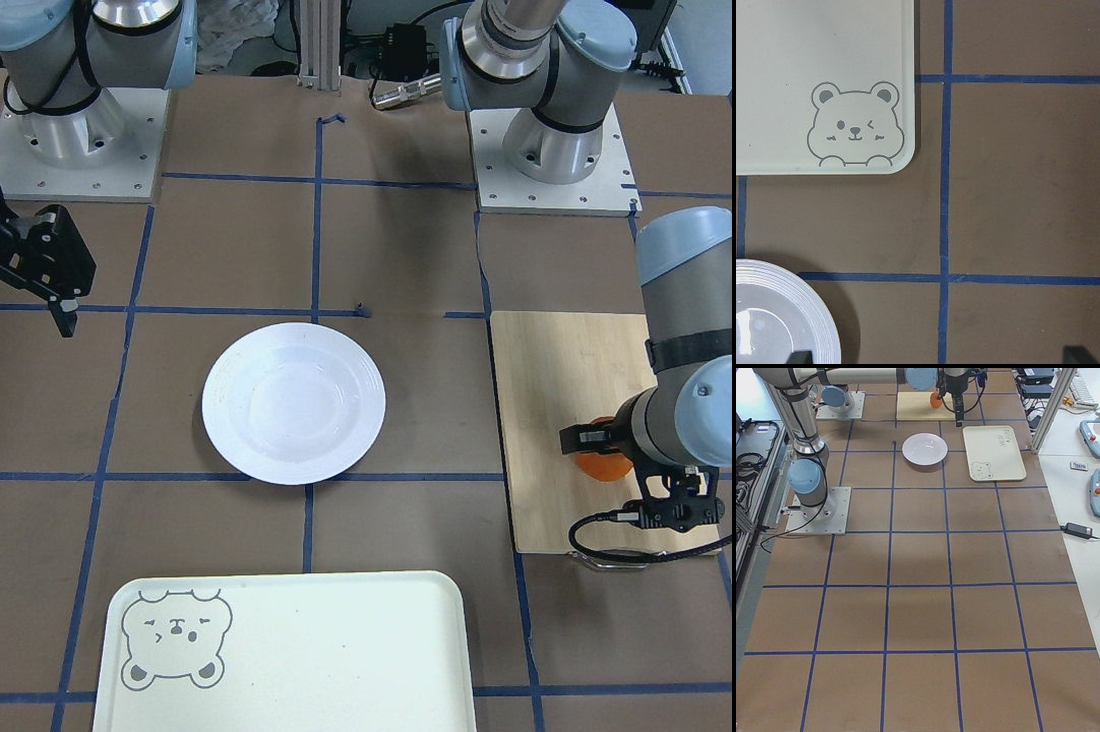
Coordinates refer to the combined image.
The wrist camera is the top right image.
Left or right of the gripper: the tray at (754, 87)?
1. left 2. right
Answer: 1.
Forward distance along the gripper's pointing direction, fingertips to the tray at (754, 87)?
1. 0.233 metres 2. 0.803 metres 3. 0.352 metres 4. 0.531 metres
Answer: 3.
